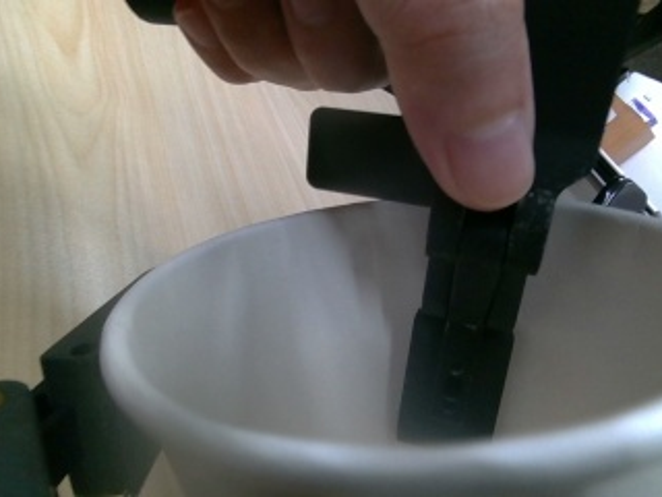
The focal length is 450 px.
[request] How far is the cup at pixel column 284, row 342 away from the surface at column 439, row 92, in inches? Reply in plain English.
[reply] The actual distance between the cup at pixel column 284, row 342 and the surface at column 439, row 92 is close to 2.5 inches.
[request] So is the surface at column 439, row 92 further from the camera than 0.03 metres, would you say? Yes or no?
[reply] yes
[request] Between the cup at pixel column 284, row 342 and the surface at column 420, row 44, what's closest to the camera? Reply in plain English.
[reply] The cup at pixel column 284, row 342 and the surface at column 420, row 44 differ in depth, and the closer of them is the surface at column 420, row 44.
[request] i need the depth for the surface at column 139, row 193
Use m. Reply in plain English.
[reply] The z-distance from the camera to the surface at column 139, row 193 is 0.199 metres.
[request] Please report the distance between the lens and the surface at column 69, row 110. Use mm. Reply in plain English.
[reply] Along the camera's viewing axis, the surface at column 69, row 110 is 206 millimetres out.
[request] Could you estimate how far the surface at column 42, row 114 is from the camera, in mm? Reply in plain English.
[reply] From the lens, the surface at column 42, row 114 is about 195 millimetres away.
